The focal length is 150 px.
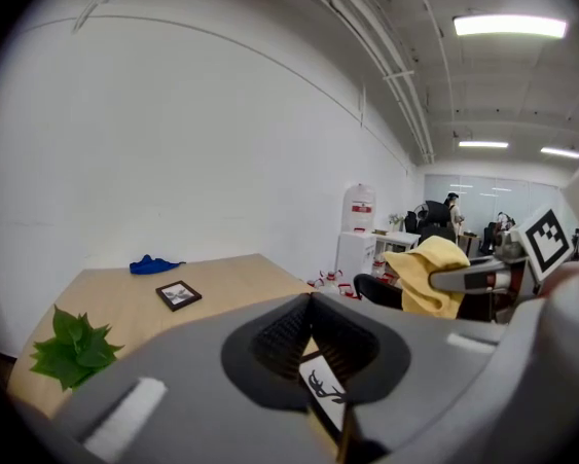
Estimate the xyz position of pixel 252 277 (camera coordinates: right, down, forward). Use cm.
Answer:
(-16.8, 20.4, 68.4)

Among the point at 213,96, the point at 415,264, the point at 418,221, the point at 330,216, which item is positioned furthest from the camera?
the point at 418,221

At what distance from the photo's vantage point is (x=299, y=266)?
4.076 ft

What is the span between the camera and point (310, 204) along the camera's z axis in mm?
1200

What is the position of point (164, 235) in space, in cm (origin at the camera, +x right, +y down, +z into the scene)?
(-62.0, 2.4, 66.2)

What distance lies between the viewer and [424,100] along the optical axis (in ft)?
5.825

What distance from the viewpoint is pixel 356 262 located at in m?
1.357

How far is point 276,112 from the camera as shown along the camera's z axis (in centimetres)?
87.0

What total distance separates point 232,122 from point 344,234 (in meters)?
1.282

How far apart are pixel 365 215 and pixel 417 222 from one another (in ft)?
7.919

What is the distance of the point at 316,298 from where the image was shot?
105 millimetres

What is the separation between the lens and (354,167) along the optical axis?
1.502 meters

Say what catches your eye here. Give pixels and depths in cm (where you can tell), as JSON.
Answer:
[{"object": "yellow cloth", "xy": [431, 272], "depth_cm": 15.8}, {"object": "blue cloth", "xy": [153, 262]}, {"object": "plant", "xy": [74, 349]}]

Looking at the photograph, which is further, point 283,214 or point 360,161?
point 360,161

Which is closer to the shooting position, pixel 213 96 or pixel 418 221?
pixel 213 96

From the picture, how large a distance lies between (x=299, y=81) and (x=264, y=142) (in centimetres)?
65.9

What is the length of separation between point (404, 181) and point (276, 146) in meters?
3.297

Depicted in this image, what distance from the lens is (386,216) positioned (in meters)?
2.236
